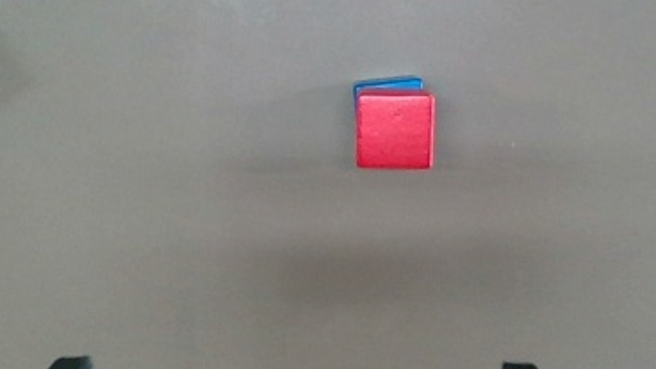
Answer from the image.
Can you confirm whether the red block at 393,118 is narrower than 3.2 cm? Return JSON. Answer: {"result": false}
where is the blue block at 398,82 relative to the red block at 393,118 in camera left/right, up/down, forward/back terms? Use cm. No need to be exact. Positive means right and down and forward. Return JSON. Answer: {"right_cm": 1, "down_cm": -3, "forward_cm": 5}
